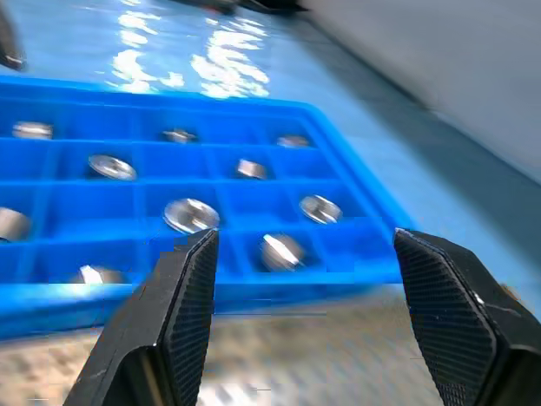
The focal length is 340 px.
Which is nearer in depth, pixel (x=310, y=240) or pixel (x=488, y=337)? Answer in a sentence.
Pixel (x=488, y=337) is nearer the lens.
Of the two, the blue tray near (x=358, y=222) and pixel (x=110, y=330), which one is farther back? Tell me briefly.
Farther: the blue tray near (x=358, y=222)
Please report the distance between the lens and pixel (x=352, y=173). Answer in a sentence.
It's 10.6 in away.
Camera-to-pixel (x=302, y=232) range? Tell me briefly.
Somewhere near 9.2 in.
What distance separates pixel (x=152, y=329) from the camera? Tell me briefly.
About 2.4 in.
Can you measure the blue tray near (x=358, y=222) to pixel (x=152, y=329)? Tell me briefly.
Somewhere around 8.0 in.
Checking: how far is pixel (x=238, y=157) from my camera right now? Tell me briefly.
Depth: 11.3 in.
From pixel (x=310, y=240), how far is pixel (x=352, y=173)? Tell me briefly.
Straight line: 2.9 in.
